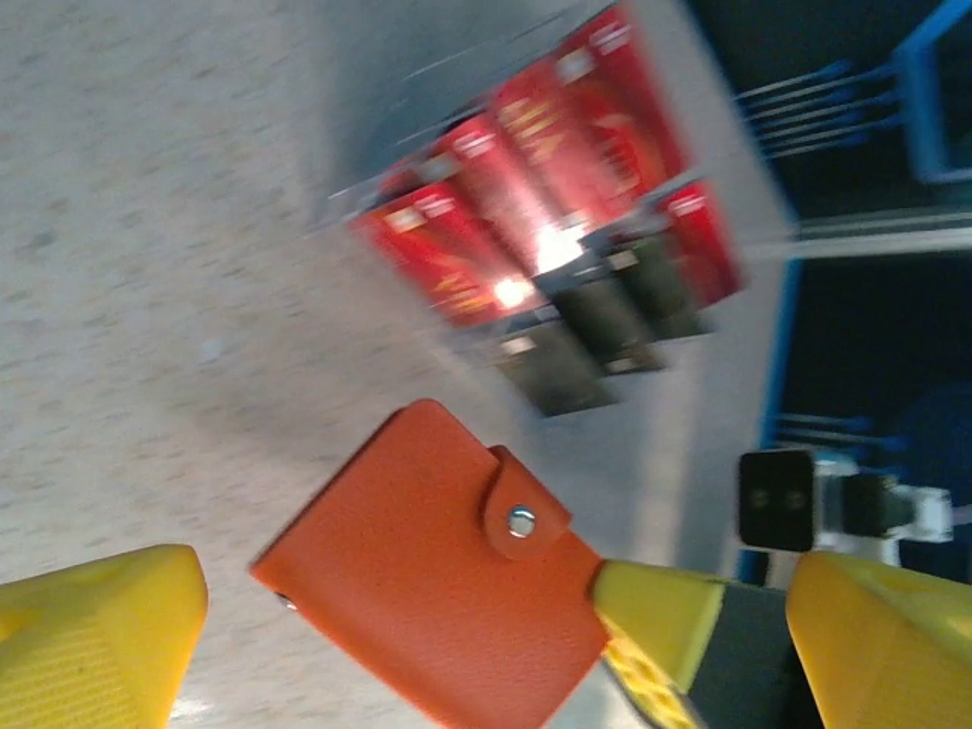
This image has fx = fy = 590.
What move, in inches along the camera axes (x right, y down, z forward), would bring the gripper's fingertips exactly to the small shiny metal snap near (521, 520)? 0.4, 0.6, 3.7
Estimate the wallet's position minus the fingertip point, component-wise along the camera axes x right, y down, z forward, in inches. -0.7, 1.0, 3.4
